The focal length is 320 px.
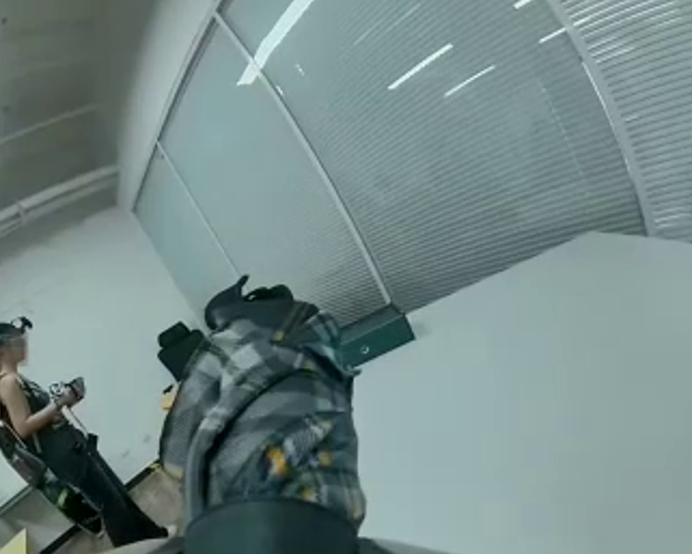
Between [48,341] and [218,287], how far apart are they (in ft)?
5.205

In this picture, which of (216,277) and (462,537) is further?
(216,277)

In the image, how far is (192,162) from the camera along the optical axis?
6.553 feet

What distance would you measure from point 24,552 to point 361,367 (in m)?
1.193

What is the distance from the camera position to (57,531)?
1.423 metres

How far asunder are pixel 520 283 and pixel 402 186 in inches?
27.30

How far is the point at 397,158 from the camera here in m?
1.310

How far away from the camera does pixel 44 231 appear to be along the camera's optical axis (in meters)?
2.261

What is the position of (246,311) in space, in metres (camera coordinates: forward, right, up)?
(0.114, -0.035, -0.012)

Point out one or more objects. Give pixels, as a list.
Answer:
- person (29, 393)
- umbrella (264, 440)

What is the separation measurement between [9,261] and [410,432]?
3386 millimetres

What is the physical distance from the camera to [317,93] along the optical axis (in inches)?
53.94

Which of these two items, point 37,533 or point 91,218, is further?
point 91,218

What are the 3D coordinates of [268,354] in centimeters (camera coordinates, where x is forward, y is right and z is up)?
(10.1, -2.5, -2.5)

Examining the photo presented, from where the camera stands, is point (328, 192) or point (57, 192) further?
point (57, 192)

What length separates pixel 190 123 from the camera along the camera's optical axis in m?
1.868

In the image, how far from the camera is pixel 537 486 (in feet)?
0.852

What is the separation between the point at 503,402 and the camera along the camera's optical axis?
0.409 meters
